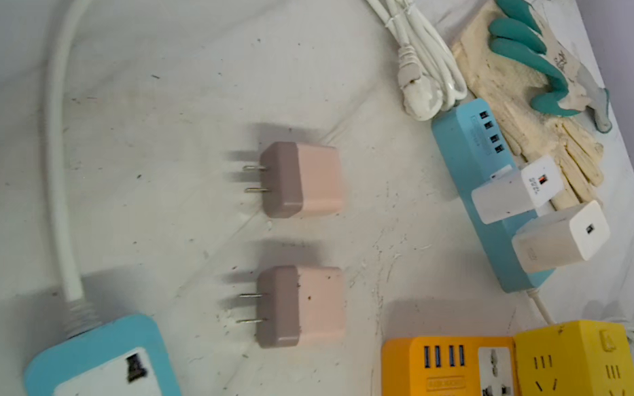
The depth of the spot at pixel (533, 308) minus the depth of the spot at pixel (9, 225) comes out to 15 cm.
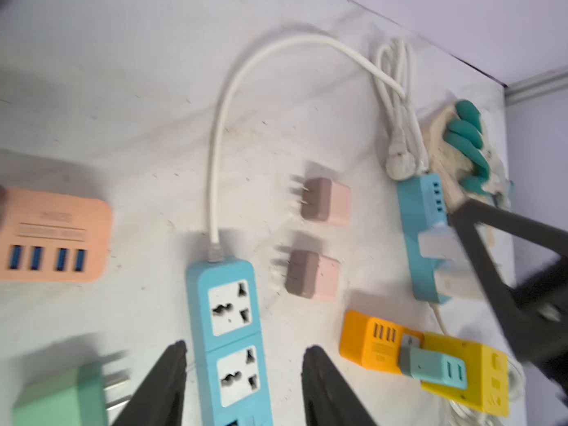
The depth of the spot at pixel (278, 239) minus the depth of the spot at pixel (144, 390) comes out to 21 cm.
